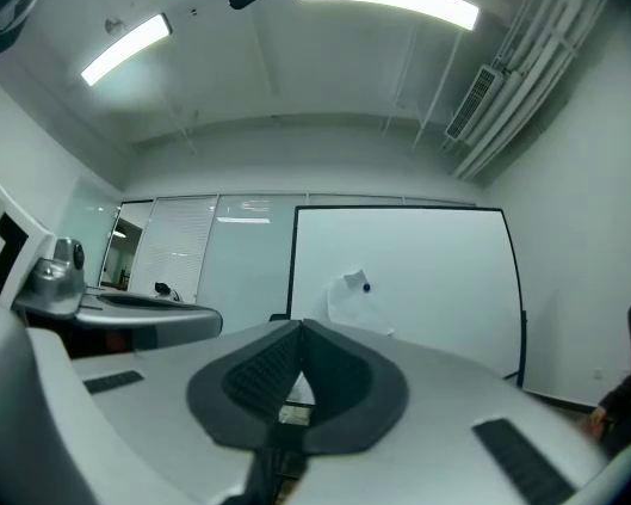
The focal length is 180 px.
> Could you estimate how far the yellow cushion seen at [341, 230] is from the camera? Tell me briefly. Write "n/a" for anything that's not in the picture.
n/a
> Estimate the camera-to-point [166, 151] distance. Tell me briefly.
Looks like 2.11m.
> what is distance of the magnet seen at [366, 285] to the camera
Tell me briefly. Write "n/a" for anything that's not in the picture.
Depth: 0.72m.
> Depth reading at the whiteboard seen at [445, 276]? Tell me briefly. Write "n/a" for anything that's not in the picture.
It's roughly 0.70m from the lens.
